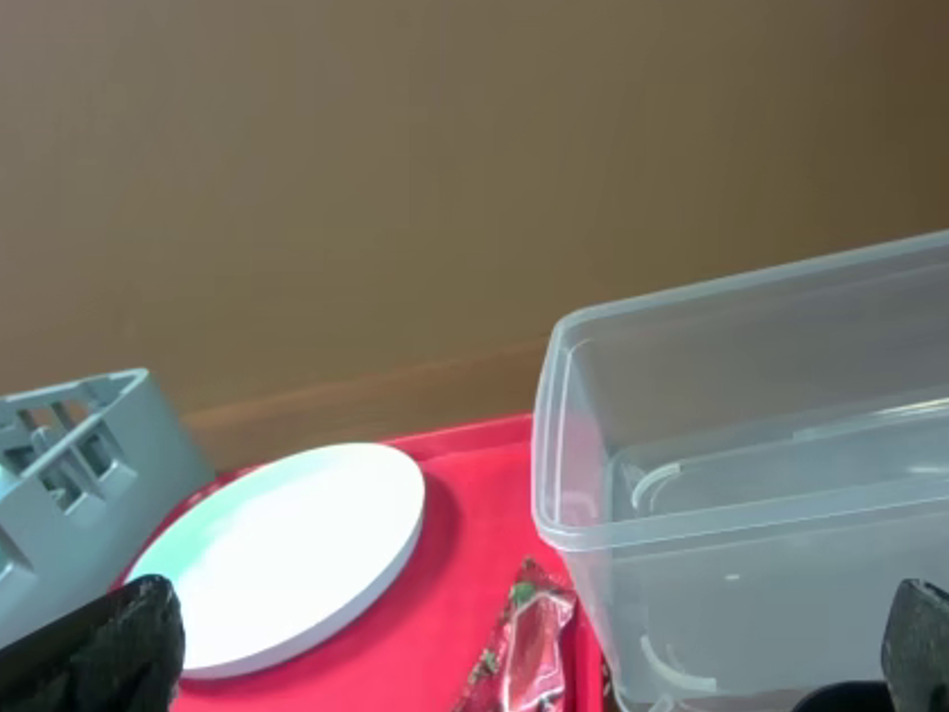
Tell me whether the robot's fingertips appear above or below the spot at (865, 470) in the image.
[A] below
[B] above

[A] below

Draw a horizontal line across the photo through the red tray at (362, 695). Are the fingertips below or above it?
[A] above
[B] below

[A] above

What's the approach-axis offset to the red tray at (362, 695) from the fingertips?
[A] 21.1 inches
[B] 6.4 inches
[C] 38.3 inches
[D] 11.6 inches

[B] 6.4 inches

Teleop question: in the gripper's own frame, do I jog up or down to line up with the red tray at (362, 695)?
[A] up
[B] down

[B] down

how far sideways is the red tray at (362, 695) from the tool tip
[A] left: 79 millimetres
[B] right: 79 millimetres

[A] left: 79 millimetres

